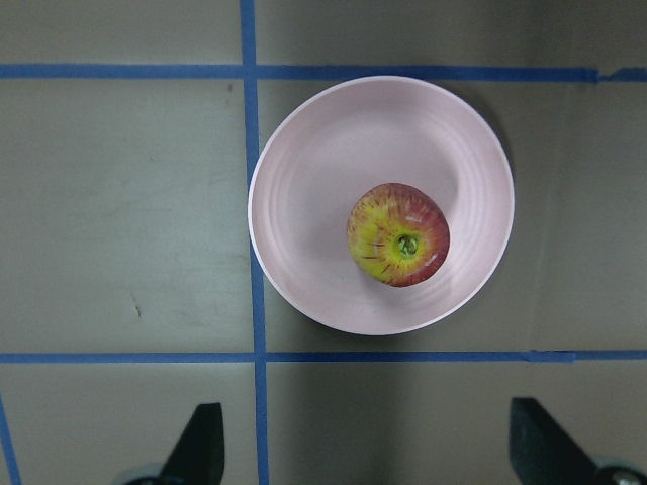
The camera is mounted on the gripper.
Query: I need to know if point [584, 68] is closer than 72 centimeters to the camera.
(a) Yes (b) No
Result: (a)
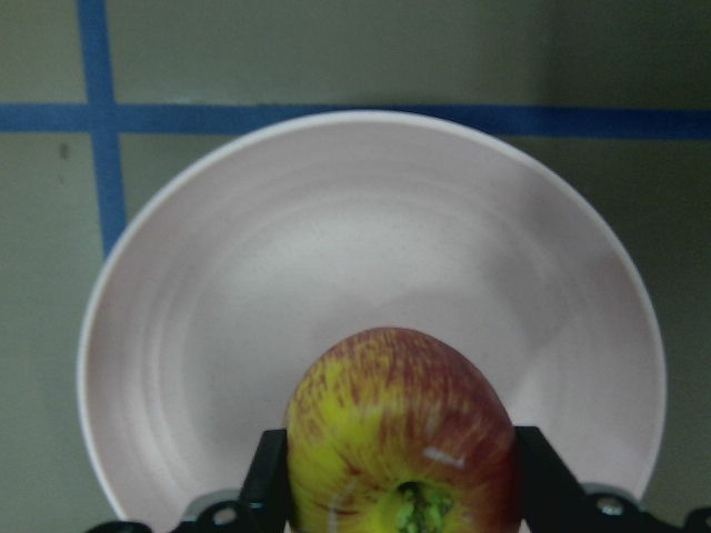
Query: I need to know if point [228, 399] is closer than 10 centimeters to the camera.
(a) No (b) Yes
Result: (a)
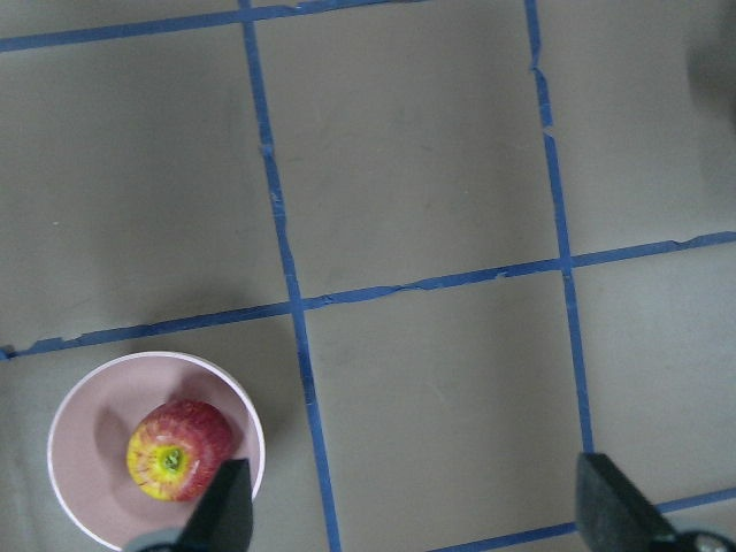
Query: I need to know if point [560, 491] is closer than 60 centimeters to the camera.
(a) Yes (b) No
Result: (a)
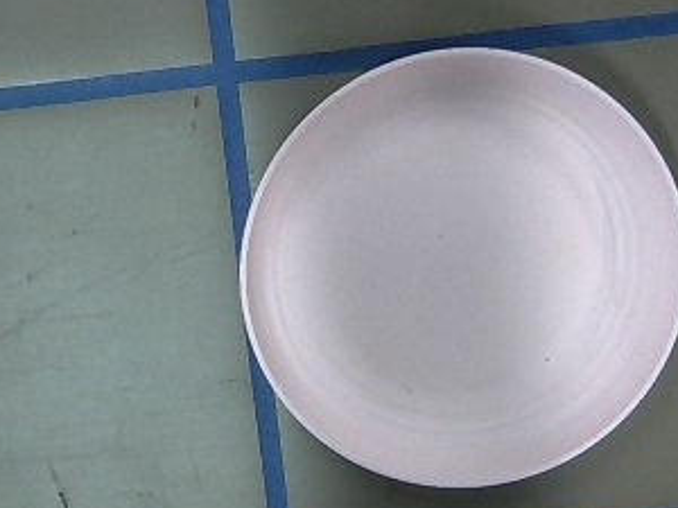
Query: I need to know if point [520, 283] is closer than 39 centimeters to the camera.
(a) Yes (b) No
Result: (b)
